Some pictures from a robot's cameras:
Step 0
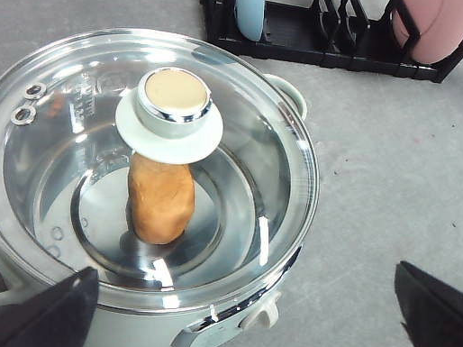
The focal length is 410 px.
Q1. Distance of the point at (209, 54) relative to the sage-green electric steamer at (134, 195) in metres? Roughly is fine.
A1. 0.15 metres

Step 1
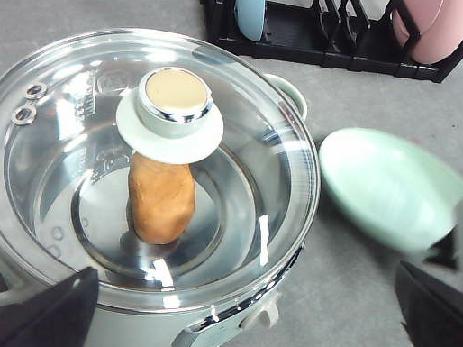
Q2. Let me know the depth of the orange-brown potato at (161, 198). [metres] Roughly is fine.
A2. 0.32 metres

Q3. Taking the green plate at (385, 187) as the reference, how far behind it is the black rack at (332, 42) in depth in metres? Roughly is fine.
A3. 0.10 metres

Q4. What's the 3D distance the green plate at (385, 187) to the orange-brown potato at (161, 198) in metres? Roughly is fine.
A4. 0.31 metres

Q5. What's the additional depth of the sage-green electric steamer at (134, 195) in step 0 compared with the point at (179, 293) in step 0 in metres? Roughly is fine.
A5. 0.07 metres

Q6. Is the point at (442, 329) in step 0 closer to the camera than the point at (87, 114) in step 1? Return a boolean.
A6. true

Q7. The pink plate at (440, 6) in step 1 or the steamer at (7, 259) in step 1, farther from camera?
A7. the pink plate

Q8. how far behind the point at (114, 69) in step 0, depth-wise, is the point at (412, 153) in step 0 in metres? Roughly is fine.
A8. 0.21 metres

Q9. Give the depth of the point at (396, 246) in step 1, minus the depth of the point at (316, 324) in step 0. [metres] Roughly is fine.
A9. 0.06 metres

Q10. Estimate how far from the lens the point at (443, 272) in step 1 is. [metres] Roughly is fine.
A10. 0.46 metres

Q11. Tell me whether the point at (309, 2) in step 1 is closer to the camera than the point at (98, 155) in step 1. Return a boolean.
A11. false

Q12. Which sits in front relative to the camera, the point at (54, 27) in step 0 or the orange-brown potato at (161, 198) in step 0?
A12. the orange-brown potato at (161, 198) in step 0

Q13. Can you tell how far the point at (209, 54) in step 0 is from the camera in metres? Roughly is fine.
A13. 0.38 metres

